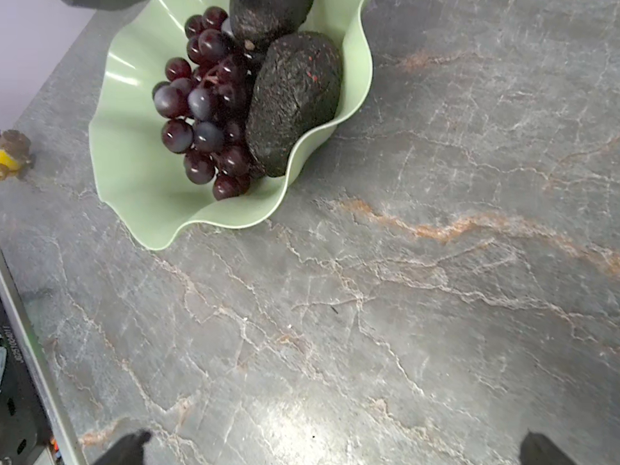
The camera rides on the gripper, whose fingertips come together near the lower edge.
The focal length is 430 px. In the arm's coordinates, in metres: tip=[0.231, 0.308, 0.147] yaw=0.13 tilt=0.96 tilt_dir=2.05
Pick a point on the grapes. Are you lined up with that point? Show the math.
Grapes: at (205, 115)
Going straight down, the gripper lands at: (450, 434)
Offset right in the image: about -0.117 m
Offset up in the image: about 0.167 m
Image right, in the arm's axes = (cos(yaw), sin(yaw)) = (cos(0.13), sin(0.13)) = (0.992, 0.130)
Image up, in the arm's axes = (-sin(yaw), cos(yaw)) = (-0.130, 0.992)
Move = offset right * image right + offset up * image up = -0.117 * (0.992, 0.130) + 0.167 * (-0.130, 0.992) = (-0.138, 0.150) m
New position = tip + move = (0.231, 0.308) + (-0.138, 0.150) = (0.093, 0.458) m
Length of the move = sqrt((-0.138)^2 + 0.150^2) = 0.204 m
Lined up (within 0.02 m)? 0.204 >= 0.02, so no
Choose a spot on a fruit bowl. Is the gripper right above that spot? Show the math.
Fruit bowl: at (135, 215)
Going straight down, the gripper lands at: (450, 434)
Offset right in the image: about -0.172 m
Offset up in the image: about 0.116 m
Image right, in the arm's axes = (cos(yaw), sin(yaw)) = (cos(0.13), sin(0.13)) = (0.992, 0.130)
Image up, in the arm's axes = (-sin(yaw), cos(yaw)) = (-0.130, 0.992)
Move = offset right * image right + offset up * image up = -0.172 * (0.992, 0.130) + 0.116 * (-0.130, 0.992) = (-0.186, 0.093) m
New position = tip + move = (0.231, 0.308) + (-0.186, 0.093) = (0.045, 0.401) m
Length of the move = sqrt((-0.186)^2 + 0.093^2) = 0.208 m
Lined up (within 0.02 m)? 0.208 >= 0.02, so no
